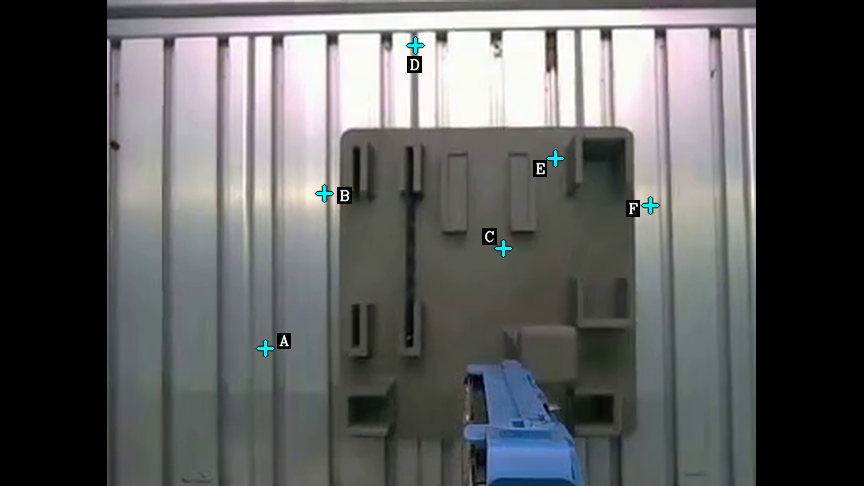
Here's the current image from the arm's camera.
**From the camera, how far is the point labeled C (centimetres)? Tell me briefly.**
Maybe 46 cm.

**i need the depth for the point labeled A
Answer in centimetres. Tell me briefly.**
Depth: 48 cm.

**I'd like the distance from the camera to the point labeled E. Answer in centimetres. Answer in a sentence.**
It's about 46 cm away.

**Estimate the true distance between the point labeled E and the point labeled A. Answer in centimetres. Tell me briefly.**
Best guess: 25 cm.

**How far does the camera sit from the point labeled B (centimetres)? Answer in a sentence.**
It's 49 cm away.

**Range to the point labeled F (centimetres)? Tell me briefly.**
Looks like 47 cm.

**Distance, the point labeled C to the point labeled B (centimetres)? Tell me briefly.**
Around 14 cm, point to point.

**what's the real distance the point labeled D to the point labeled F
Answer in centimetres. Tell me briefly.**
Around 21 cm, point to point.

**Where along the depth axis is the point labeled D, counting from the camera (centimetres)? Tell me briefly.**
About 49 cm.

